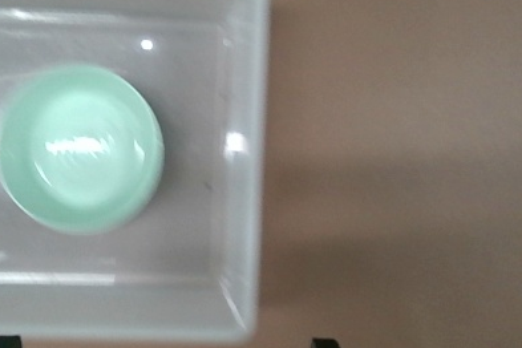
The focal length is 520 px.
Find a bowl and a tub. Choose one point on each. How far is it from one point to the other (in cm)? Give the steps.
Bowl: pixel (81, 149), depth ≈ 41.3 cm
Tub: pixel (246, 158), depth ≈ 34.4 cm
Gap across the image ≈ 12.6 cm
Depth gap = 41.3 − 34.4 = 6.9 cm
Distance = √(gap across the image² + depth gap²) = √(12.6² + 6.9²) = 14.4 cm
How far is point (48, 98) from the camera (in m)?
0.41
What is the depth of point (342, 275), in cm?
43.0
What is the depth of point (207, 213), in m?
0.42
